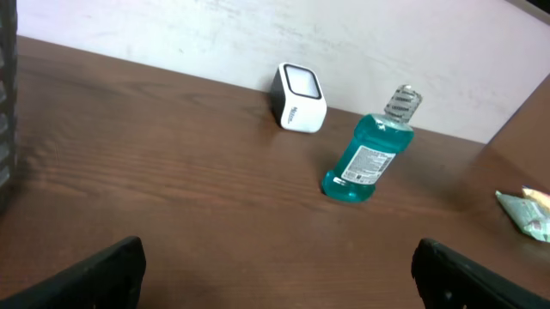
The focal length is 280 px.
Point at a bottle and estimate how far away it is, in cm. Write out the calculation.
Position in the image: (382, 133)
Edges: (335, 199), (414, 91)
Size in the image = √((414 - 335)² + (199 - 91)²) = 134 px
True size ≈ 17.4 cm
Depth = focal length · true size / size in the image = 280 · 17.4 / 134 = 36.4 cm
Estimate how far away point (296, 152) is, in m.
0.465
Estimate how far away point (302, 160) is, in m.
0.454
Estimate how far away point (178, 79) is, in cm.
51.7
